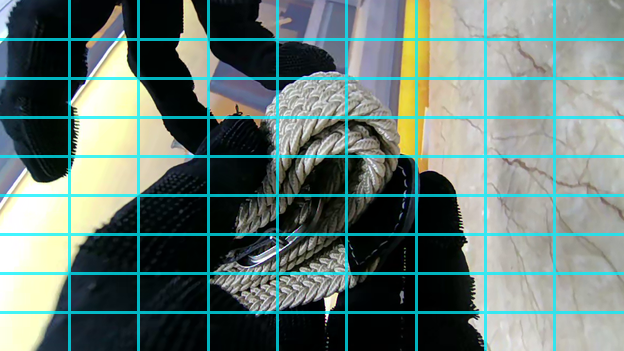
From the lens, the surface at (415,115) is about 0.590 m away.
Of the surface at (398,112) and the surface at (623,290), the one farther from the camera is the surface at (398,112).
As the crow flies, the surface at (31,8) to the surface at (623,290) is 0.313 m.
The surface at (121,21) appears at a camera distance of 0.589 m.
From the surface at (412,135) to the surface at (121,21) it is 0.632 m.
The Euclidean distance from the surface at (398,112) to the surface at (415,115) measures 0.034 m.
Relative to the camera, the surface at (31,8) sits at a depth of 0.088 m.
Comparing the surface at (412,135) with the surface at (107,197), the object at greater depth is the surface at (412,135).
